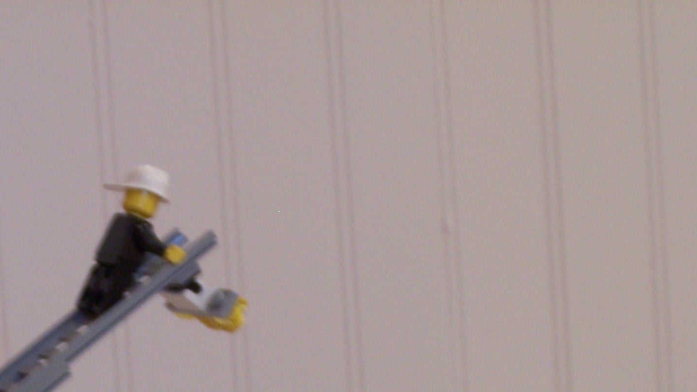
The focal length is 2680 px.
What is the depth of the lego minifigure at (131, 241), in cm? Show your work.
Edges: (135, 166), (99, 316)
True size: about 4.2 cm
Apparent size = sqrt((135 - 99)^2 + (316 - 166)^2) = 154 px
Distance = focal length * true size / apparent size = 2680 * 4.2 / 154 = 73.1 cm
